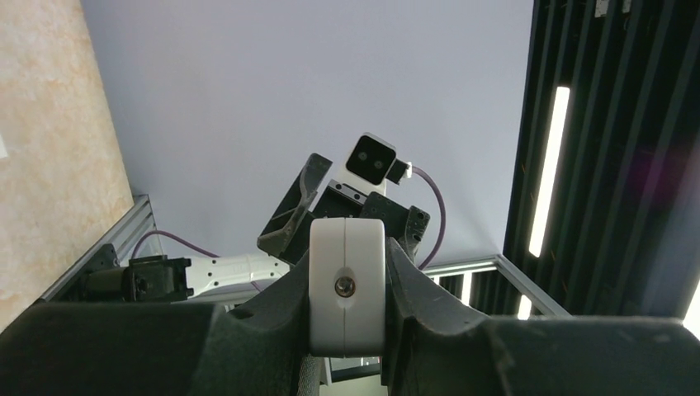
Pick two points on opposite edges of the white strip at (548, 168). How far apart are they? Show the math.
True size ~ 118.4 cm
Endpoints: (534, 255), (563, 87)
Size in pixels = sqrt((563 - 534)**2 + (255 - 87)**2) = 170 px
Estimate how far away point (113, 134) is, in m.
0.695
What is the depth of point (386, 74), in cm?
82.2
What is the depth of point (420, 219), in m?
0.329
